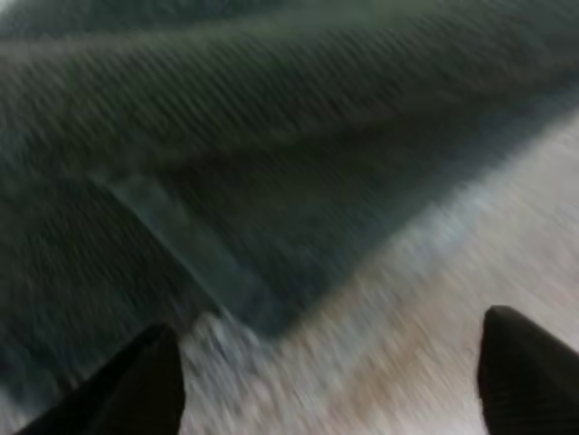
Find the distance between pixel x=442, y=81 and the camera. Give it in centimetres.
14.5 cm.
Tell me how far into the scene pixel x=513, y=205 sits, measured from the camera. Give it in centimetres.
14.8 cm.
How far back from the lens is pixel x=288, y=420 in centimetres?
14.4 cm.
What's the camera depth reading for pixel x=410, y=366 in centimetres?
14.7 cm.
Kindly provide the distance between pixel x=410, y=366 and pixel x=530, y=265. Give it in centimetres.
4.2 cm.
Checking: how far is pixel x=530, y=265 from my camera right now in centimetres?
14.9 cm.
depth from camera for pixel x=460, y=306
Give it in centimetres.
14.8 cm.
